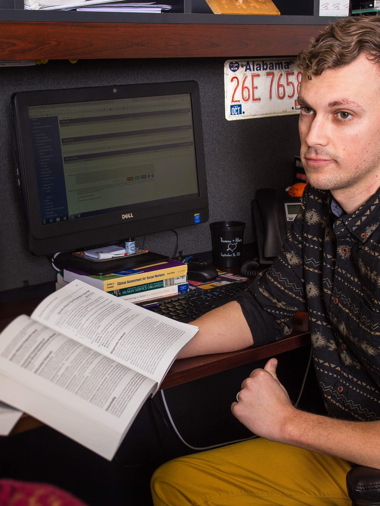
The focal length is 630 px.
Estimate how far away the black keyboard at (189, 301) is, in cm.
134.0
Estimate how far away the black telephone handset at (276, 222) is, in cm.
164.6
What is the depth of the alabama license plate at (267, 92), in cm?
175.3
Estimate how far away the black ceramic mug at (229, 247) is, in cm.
161.3
